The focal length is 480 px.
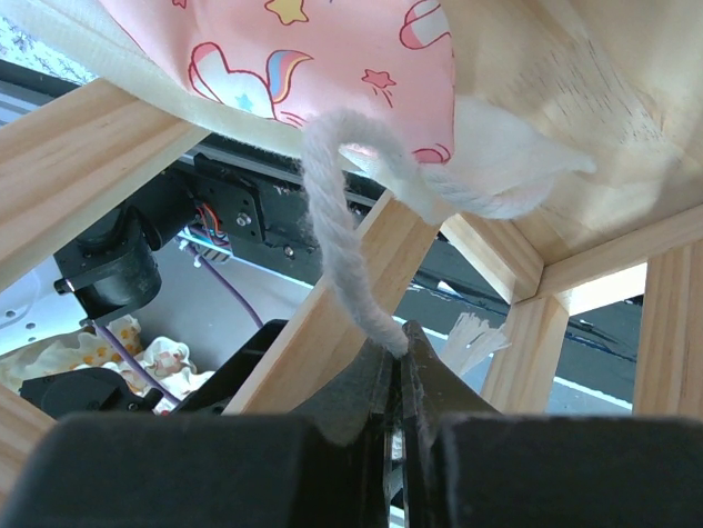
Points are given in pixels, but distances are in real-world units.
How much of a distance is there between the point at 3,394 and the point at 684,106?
0.719 ft

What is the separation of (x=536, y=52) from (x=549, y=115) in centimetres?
2.6

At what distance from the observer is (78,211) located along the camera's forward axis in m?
0.131

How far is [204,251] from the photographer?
0.580 meters

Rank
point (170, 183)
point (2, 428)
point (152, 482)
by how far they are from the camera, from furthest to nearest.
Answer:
point (170, 183)
point (2, 428)
point (152, 482)

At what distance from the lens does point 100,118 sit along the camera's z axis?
144mm

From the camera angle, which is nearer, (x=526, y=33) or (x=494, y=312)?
(x=526, y=33)

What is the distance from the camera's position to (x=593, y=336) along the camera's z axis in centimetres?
38.3

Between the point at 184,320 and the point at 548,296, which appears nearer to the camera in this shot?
the point at 548,296

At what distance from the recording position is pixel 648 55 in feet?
0.516

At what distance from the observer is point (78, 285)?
0.401m

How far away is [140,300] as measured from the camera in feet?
1.447

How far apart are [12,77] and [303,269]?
379 millimetres

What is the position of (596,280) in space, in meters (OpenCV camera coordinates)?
(0.110, 0.007, 0.205)

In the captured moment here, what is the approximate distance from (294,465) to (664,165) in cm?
20.2

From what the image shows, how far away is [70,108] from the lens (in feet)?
0.465

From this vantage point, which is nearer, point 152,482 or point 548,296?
point 152,482

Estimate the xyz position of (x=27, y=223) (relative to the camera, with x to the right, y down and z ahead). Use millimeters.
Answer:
(-78, -10, 125)

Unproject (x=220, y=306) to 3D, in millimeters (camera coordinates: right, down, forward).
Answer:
(-172, 56, 657)

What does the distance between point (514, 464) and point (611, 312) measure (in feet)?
1.254

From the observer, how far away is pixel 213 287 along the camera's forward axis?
629mm

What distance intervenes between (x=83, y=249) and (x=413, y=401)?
1.302ft

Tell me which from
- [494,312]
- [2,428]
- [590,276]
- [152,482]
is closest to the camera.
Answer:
[152,482]
